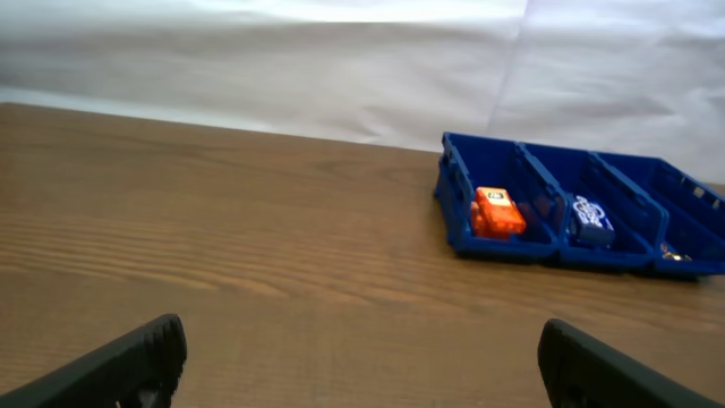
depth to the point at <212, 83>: 581 millimeters
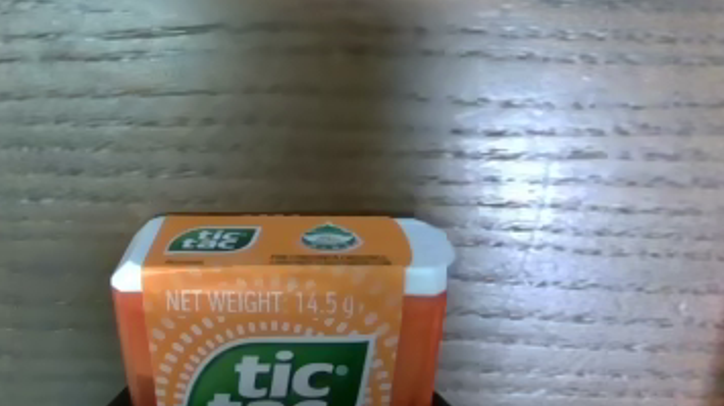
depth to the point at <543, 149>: 92 millimeters
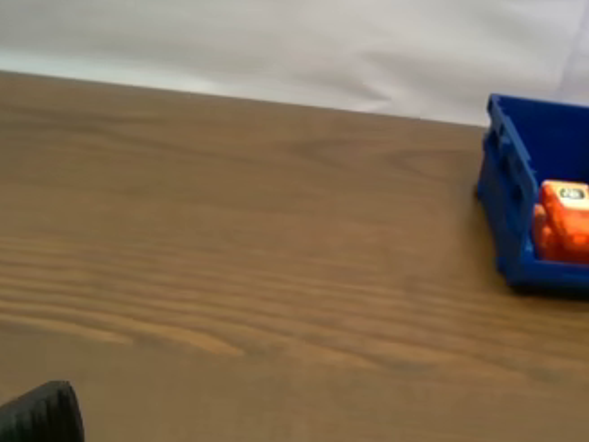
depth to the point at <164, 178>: 474 millimeters
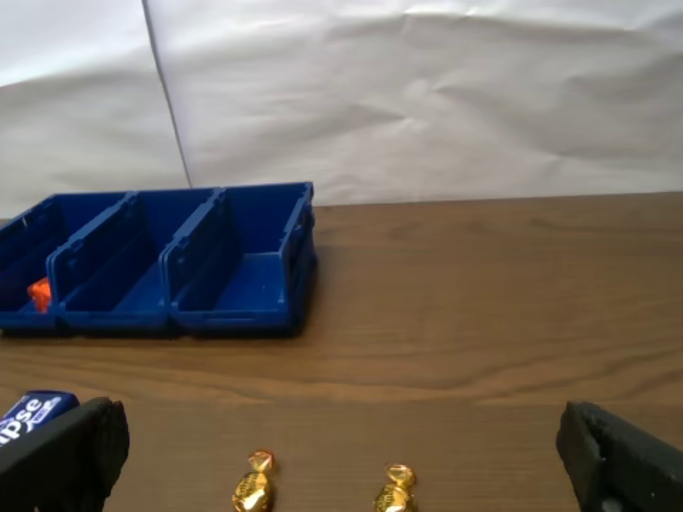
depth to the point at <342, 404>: 321 millimeters
